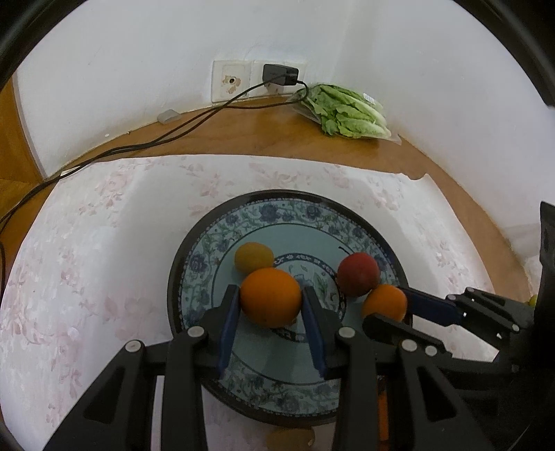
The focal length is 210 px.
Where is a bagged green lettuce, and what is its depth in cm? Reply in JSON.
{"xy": [347, 113], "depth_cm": 32.7}
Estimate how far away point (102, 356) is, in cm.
9.3
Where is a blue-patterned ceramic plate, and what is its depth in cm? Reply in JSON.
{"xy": [270, 381], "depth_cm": 10.5}
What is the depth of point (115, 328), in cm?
10.8
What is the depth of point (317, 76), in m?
0.47
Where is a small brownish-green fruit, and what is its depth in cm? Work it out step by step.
Pixel: (251, 256)
Edges: (234, 262), (271, 250)
Size in the image = sqrt((271 - 234)^2 + (262 - 250)^2) = 39 px
True size: about 2.6 cm
Distance = focal length * true size / size in the image = 210 * 2.6 / 39 = 14.0 cm
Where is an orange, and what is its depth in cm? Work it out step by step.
Pixel: (269, 293)
Edges: (239, 298), (301, 298)
Size in the image = 301 - 239 = 62 px
True size: about 3.3 cm
Distance = focal length * true size / size in the image = 210 * 3.3 / 62 = 11.2 cm
